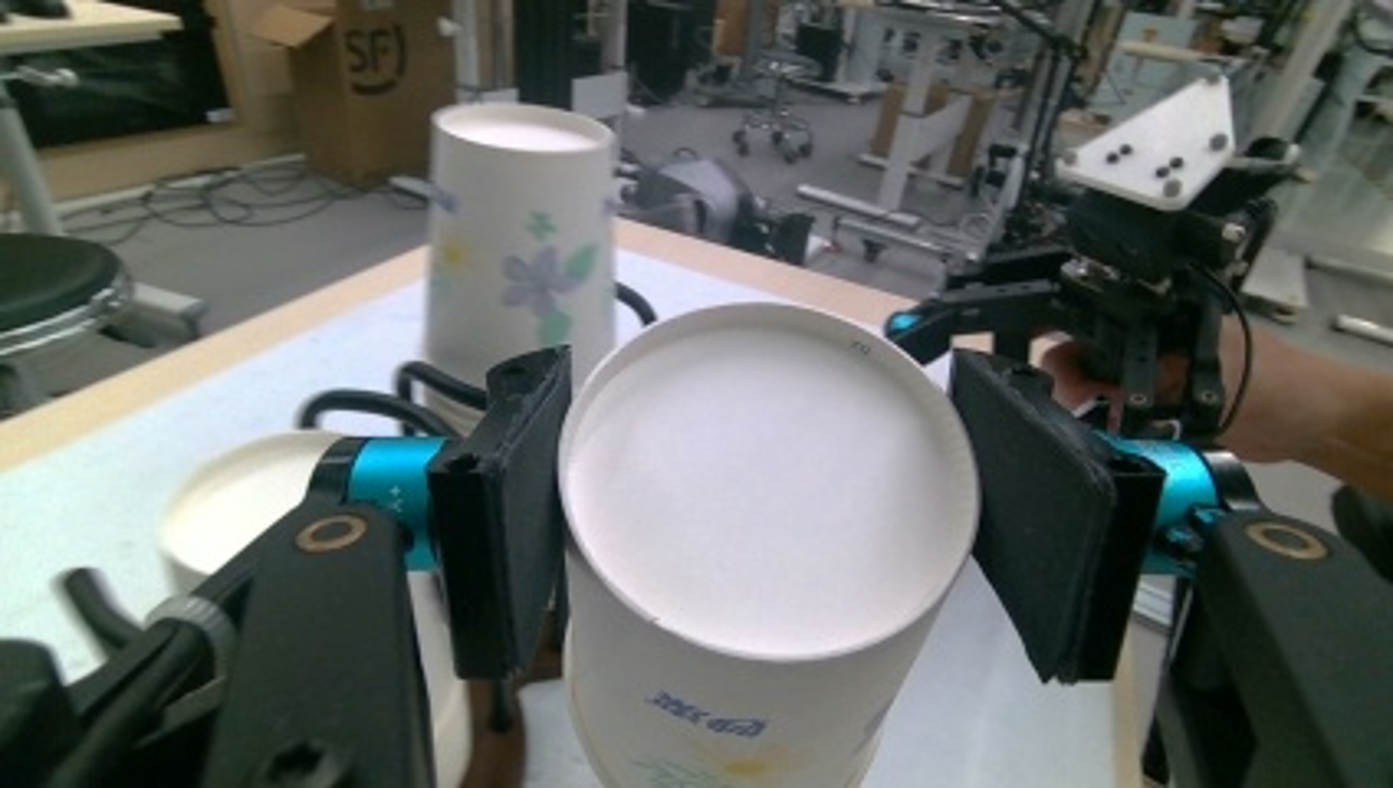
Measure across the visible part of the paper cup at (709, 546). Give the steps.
True size ≈ 4.7 cm
Endpoints: (570, 546), (967, 546)
Size in pixels = 967 - 570 = 397 px
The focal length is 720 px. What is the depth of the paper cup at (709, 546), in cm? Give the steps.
Depth = focal length * true size / size in pixels = 720 * 4.7 / 397 = 8.5 cm
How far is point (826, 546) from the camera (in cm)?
8.3
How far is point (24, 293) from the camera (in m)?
0.865
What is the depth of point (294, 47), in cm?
225.2
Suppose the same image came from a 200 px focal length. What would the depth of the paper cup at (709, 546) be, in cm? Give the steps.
Depth = focal length * true size / size in pixels = 200 * 4.7 / 397 = 2.4 cm
